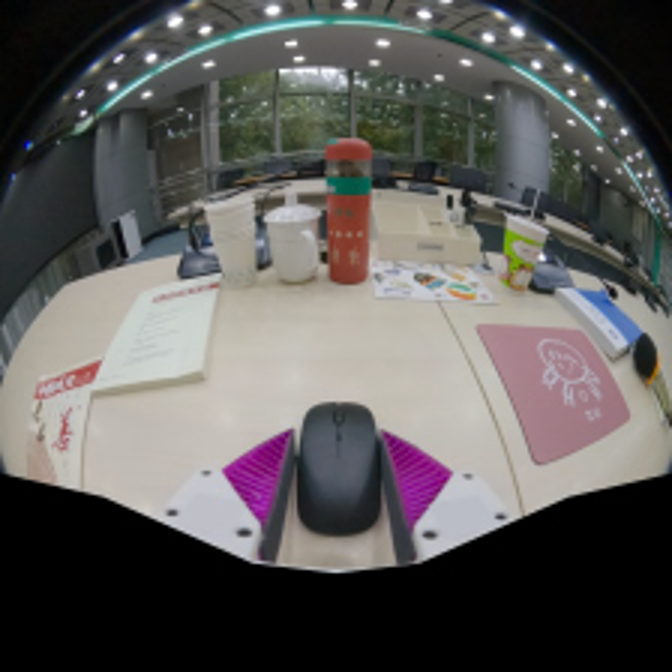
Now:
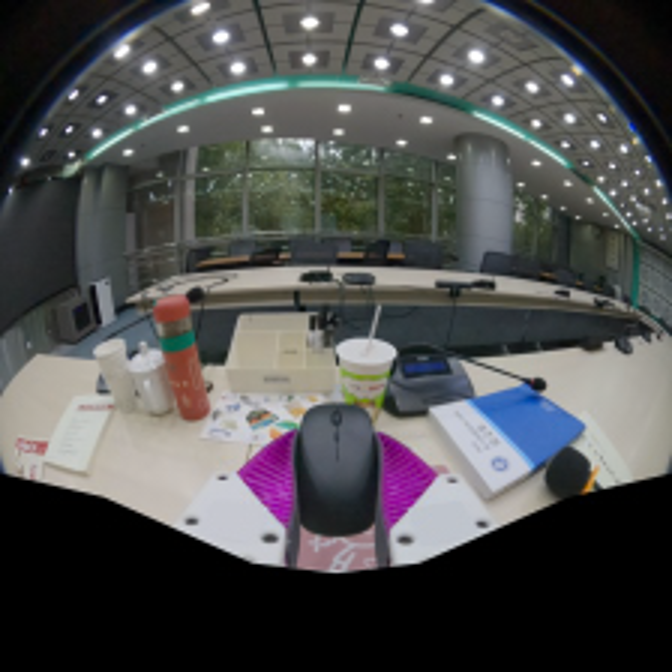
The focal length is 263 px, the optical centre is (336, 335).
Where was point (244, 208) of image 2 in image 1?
[276, 131]
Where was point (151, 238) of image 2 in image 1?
[172, 170]
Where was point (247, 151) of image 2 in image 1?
[276, 79]
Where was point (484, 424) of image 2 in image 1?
[592, 307]
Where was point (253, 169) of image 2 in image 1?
[284, 95]
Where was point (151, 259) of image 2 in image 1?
[175, 188]
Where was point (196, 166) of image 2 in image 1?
[219, 97]
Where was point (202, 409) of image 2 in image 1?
[365, 270]
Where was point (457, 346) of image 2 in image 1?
hidden
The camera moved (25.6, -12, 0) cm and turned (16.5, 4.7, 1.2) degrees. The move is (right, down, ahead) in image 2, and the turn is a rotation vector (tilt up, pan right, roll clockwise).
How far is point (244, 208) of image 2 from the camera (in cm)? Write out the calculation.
Match in image 1: (276, 131)
Lens distortion: too large to triangulate
Depth by eye ≈ 438.3 cm
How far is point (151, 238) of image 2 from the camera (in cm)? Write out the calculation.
Match in image 1: (172, 170)
Lens distortion: too large to triangulate
Depth by eye ≈ 405.9 cm
